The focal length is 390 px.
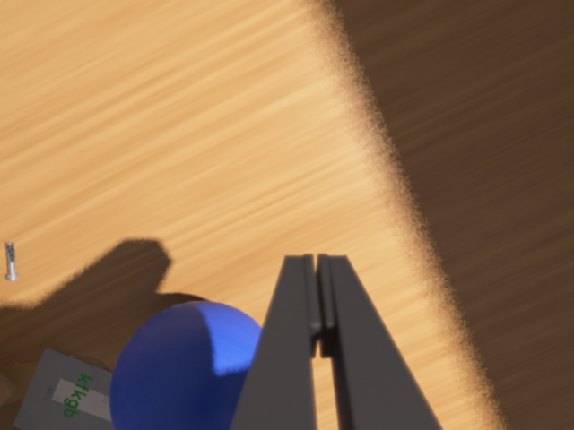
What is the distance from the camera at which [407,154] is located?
0.176 meters

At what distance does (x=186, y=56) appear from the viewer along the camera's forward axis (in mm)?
164

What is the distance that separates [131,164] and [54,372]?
11.0cm

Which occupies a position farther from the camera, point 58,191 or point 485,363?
point 485,363

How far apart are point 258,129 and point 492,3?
0.367ft

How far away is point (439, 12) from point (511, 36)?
3.3 centimetres

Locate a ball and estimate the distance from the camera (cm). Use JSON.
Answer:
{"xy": [184, 369], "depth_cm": 13.0}

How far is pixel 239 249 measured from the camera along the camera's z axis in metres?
0.182

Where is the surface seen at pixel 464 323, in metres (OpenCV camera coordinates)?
(0.088, 0.054, 0.195)

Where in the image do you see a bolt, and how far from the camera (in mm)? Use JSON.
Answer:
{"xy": [12, 262], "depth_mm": 175}

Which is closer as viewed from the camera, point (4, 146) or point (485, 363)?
point (4, 146)

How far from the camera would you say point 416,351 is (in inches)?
7.76

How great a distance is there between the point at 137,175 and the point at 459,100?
0.478 feet

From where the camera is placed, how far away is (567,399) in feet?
0.679

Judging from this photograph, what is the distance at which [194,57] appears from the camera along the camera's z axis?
16.4cm

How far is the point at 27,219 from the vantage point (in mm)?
175

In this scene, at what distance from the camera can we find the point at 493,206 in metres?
0.183

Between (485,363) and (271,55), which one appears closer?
(271,55)

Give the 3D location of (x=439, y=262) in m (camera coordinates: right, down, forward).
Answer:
(0.073, 0.023, 0.188)
